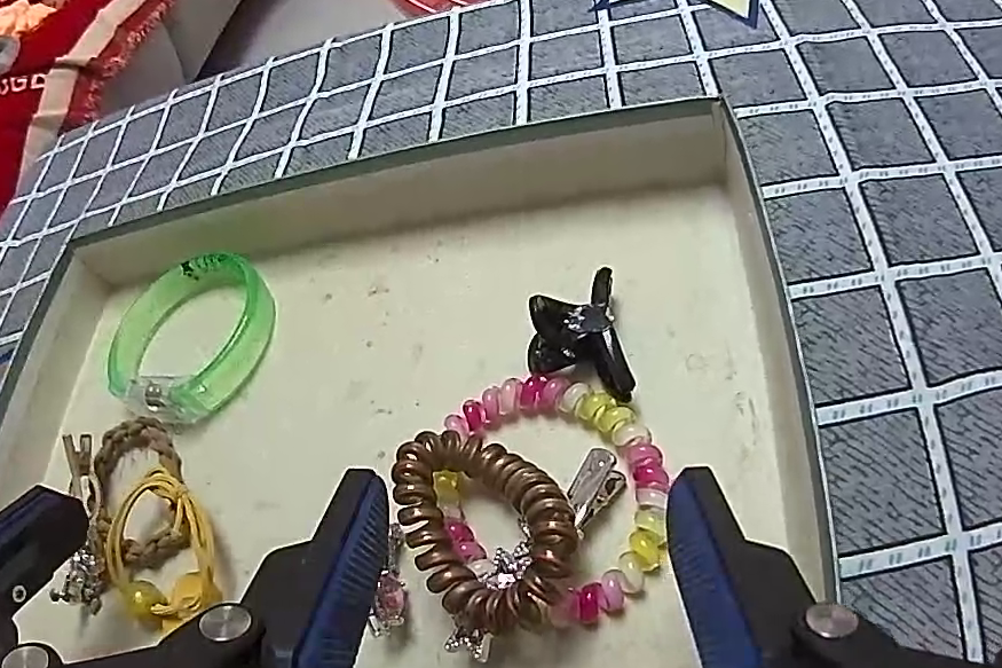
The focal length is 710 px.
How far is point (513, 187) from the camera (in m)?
0.243
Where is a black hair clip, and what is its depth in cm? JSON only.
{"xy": [571, 331], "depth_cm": 19.4}
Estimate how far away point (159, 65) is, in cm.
120.1
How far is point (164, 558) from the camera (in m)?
0.203
